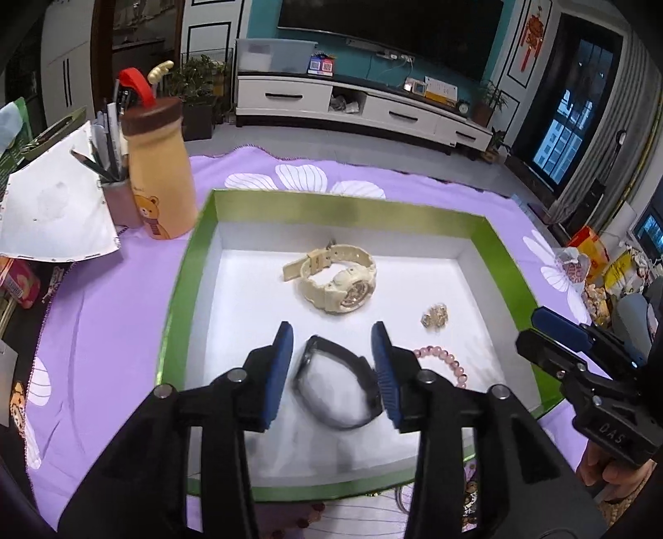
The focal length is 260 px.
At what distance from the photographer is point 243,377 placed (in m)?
0.074

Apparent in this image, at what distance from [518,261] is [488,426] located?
380 millimetres

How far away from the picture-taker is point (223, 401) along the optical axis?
0.203ft

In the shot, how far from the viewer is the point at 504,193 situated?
167.6 cm

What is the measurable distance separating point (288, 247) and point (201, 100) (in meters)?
1.603

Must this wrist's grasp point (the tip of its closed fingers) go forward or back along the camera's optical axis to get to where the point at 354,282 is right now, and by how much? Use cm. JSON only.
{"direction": "forward", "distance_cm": 6.1}

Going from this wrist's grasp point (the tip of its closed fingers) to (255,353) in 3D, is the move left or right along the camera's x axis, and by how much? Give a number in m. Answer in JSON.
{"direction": "left", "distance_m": 0.029}

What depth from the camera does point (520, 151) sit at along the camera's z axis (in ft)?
6.826

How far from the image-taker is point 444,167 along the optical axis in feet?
5.400

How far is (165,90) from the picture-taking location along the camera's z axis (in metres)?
1.138

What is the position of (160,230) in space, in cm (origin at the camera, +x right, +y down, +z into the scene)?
(-17.8, -3.4, 22.1)

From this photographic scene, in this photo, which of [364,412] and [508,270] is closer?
[364,412]

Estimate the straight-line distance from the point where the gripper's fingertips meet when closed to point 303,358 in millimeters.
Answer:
52

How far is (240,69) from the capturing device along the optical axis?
3.784 ft

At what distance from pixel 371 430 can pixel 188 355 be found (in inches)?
5.32

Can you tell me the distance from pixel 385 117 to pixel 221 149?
1.106 m

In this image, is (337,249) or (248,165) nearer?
(337,249)

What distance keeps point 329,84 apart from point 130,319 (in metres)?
1.653

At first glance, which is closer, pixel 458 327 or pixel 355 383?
pixel 355 383

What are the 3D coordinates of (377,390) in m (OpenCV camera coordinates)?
(0.033, 0.092, 0.165)

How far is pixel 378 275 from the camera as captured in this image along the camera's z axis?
0.252 metres

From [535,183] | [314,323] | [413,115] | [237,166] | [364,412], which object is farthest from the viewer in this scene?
[535,183]

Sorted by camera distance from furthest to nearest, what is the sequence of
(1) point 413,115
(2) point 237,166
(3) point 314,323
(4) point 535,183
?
(4) point 535,183, (1) point 413,115, (2) point 237,166, (3) point 314,323

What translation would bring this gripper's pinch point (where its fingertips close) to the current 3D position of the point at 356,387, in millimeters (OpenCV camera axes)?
(19, 59, 44)

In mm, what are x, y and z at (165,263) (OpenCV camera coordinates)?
(-163, 1, 211)

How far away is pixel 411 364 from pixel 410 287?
0.173 meters

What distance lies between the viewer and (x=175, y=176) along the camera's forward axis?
0.197 metres
